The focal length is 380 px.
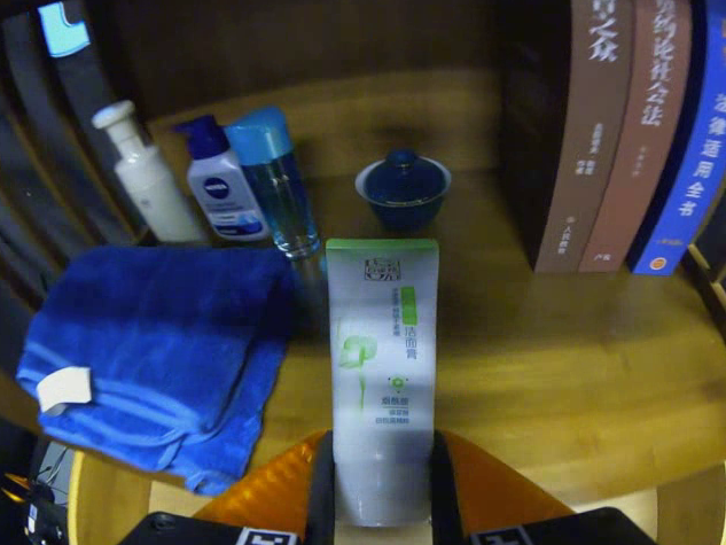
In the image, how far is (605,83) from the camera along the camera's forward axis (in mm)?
136

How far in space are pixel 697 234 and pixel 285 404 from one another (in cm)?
34.5

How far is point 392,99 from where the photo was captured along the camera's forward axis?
1.048ft

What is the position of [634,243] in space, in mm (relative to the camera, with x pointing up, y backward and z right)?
(27, -227, 202)

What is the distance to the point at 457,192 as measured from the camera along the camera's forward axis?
1.132 feet

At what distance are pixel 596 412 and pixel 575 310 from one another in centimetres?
8.4

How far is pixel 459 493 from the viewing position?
8.3 cm

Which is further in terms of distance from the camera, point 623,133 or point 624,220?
point 624,220

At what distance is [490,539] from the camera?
0.056m

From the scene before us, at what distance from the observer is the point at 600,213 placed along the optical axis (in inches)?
8.03

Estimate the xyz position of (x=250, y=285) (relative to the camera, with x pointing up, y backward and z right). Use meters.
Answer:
(-0.008, -0.217, -0.067)

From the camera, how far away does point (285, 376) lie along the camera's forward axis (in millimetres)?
229

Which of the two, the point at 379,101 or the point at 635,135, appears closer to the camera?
the point at 635,135

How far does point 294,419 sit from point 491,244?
0.207 meters

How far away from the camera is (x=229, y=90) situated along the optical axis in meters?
0.319

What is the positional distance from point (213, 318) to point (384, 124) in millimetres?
266

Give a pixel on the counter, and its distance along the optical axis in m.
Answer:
[584,374], 0.191 m

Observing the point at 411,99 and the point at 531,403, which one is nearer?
the point at 531,403
